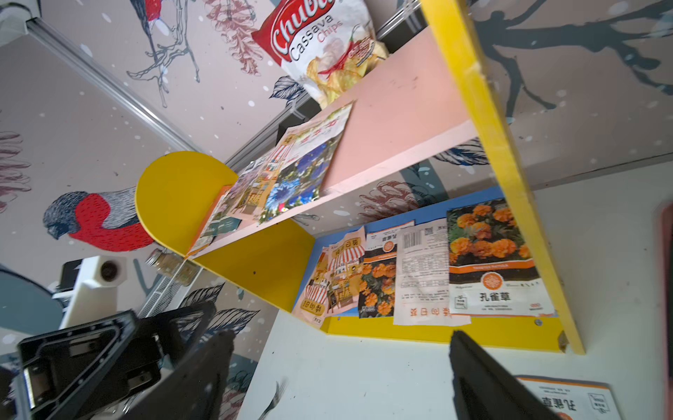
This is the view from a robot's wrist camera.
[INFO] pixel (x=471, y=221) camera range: 15.2 inches
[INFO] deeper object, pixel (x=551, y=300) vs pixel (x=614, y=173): Pixel (x=614, y=173)
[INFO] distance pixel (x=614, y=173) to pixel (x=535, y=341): 12.9 inches
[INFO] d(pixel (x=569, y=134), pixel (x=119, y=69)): 42.3 inches
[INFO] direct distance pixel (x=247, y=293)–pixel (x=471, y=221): 30.2 inches
